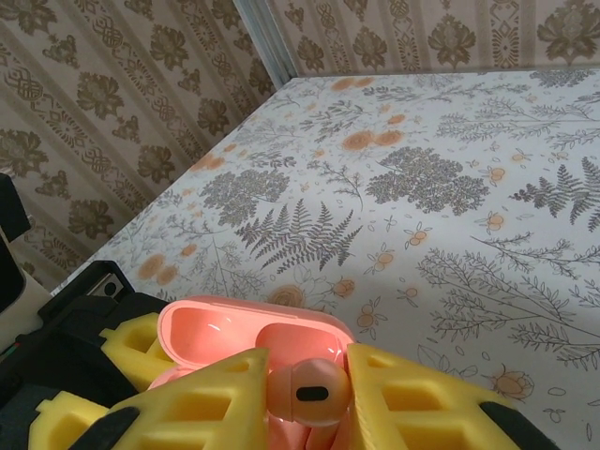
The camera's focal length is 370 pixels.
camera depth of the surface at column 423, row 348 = 25.3 cm
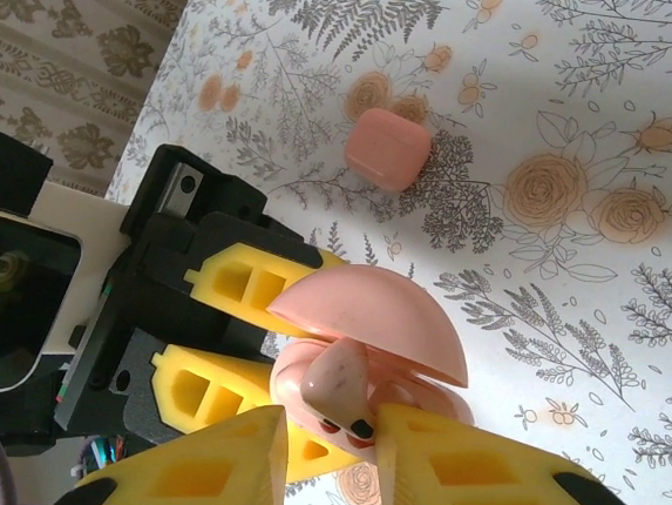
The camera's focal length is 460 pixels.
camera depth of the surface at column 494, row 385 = 23.7 cm
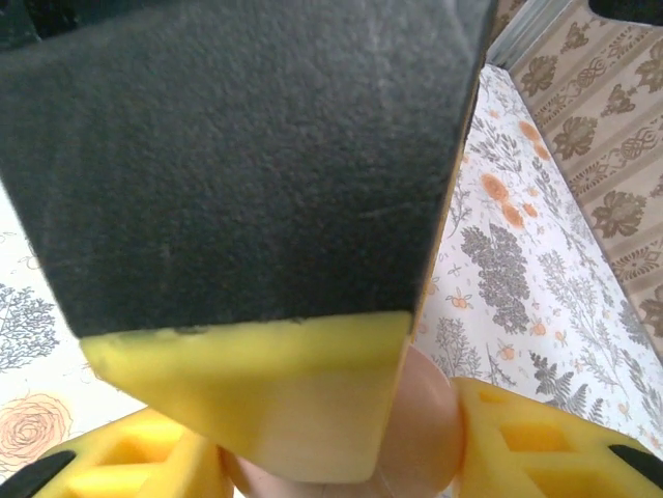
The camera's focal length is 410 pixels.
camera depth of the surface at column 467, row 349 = 35.3 cm
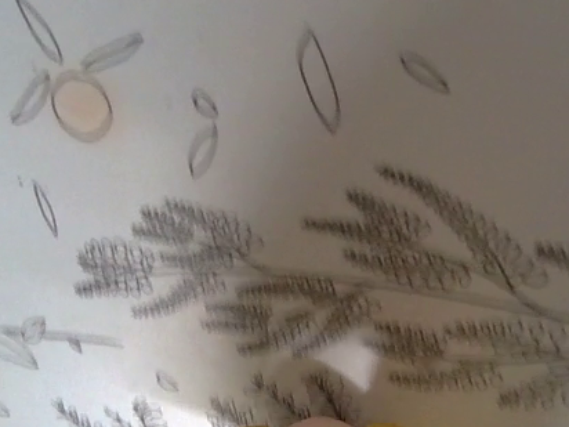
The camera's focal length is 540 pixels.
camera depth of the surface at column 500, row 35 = 6.7 cm
